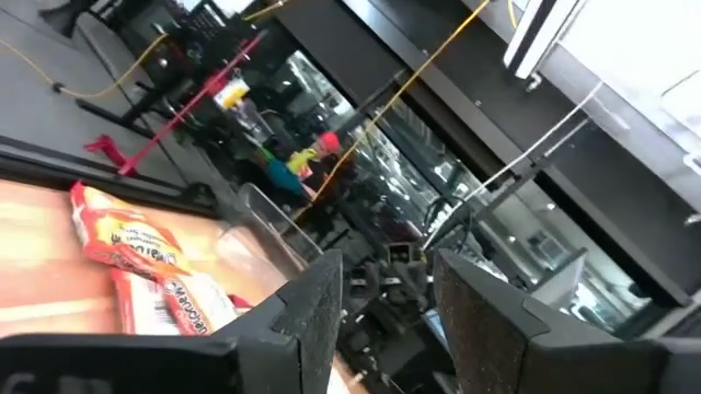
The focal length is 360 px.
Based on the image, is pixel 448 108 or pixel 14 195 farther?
pixel 448 108

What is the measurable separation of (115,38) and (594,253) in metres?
4.76

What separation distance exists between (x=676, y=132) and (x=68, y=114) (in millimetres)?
3859

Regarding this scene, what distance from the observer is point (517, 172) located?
9.557ft

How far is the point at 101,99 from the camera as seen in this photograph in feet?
8.33

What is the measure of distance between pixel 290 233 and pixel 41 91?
2212 mm

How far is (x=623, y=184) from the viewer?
109.83 inches

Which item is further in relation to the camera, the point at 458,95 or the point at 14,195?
the point at 458,95

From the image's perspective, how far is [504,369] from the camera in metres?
0.06

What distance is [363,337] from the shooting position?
2.456ft

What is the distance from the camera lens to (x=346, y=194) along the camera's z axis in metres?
3.58

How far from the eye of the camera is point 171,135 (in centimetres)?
319.6

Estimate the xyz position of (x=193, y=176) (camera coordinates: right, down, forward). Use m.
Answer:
(-1.351, -0.200, 2.971)

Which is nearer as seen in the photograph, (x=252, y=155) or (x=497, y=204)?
(x=252, y=155)

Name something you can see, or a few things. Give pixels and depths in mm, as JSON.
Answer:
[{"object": "packets", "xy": [122, 234], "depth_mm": 376}]

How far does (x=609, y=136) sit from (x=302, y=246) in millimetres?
3081

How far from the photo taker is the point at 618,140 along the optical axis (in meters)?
2.81

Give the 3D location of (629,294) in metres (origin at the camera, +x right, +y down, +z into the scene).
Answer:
(2.352, 0.808, 2.994)
